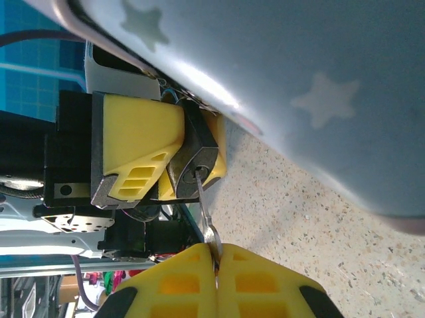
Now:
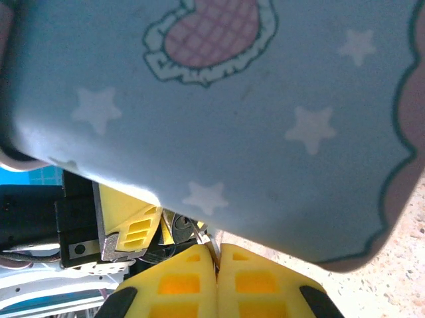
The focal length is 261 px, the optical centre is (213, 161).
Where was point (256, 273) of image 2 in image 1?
moved
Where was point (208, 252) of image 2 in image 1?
on the gripper
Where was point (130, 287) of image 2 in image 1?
on the gripper
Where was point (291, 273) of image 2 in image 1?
on the gripper
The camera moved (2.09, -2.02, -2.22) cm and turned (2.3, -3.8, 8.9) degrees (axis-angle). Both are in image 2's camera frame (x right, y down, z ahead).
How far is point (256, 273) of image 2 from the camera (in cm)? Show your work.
Match in image 1: it moved, so can't triangulate
Estimated depth ≈ 7.2 cm
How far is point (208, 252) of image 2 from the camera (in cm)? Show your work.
Match in image 1: it moves with the camera, so can't triangulate
Estimated depth ≈ 8.2 cm
